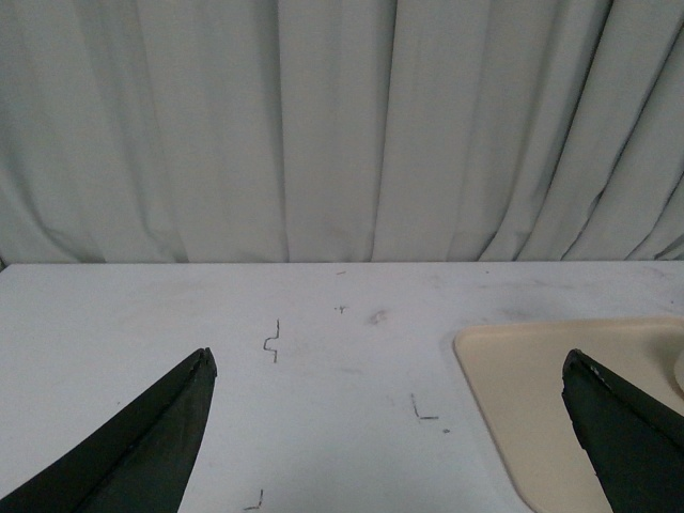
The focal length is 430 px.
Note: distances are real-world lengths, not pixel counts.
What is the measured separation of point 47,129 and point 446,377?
0.520 metres

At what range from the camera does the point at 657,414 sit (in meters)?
0.077

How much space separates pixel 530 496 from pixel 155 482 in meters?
0.339

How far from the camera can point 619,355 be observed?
0.467m

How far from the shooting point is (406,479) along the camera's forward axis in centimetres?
34.0

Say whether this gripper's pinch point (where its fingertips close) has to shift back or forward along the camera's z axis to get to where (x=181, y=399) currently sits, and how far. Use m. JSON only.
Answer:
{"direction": "back", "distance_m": 0.020}

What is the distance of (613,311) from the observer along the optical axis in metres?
0.538

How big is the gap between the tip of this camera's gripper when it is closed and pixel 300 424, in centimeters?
31.2

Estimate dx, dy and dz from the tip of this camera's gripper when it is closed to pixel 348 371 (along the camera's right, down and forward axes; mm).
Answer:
(-2, 91, 340)

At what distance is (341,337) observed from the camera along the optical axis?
0.486 m

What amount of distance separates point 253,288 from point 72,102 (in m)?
0.292

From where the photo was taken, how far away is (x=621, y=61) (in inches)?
17.92

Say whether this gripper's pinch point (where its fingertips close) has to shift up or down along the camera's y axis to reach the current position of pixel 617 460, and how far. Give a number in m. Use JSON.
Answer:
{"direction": "down", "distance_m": 0.017}

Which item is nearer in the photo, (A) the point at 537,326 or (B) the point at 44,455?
(B) the point at 44,455

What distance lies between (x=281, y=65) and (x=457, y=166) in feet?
0.782

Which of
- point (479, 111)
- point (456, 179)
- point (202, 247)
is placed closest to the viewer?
point (479, 111)

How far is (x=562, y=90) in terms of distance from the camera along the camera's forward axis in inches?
18.86

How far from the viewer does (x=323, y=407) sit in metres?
0.401

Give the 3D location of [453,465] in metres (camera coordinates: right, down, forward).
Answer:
(0.092, 0.167, 0.351)

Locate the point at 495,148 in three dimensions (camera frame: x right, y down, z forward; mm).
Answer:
(190, -142, 526)

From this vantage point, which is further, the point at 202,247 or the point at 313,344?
the point at 202,247

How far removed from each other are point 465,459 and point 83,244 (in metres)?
0.552

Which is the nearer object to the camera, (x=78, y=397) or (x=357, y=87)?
(x=78, y=397)

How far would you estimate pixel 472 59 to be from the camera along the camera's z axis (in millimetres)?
452

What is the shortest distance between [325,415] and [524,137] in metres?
0.398

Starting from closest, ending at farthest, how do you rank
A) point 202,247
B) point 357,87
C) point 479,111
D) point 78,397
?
point 78,397
point 357,87
point 479,111
point 202,247

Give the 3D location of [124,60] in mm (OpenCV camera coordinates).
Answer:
(-231, -215, 448)
